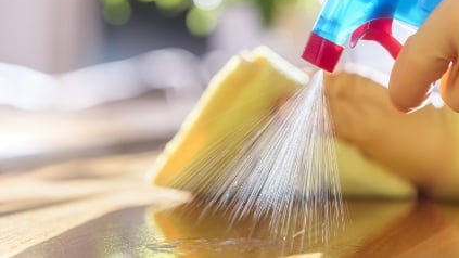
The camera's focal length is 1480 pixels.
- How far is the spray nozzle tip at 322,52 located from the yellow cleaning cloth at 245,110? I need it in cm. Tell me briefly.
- The distance is about 13.5 centimeters.
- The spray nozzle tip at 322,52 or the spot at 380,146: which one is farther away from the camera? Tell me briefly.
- The spot at 380,146 is the farther one.
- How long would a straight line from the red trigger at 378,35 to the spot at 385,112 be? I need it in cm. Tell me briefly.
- roughly 16.7 centimeters
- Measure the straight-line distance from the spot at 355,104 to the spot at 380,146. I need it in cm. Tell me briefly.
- 3.4 centimeters
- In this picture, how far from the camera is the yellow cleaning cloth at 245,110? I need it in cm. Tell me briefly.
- Roughly 97.8 centimeters from the viewpoint.
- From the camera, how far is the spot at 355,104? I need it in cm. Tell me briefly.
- Roughly 102.2 centimeters.
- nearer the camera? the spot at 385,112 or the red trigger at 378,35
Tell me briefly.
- The red trigger at 378,35, it seems.
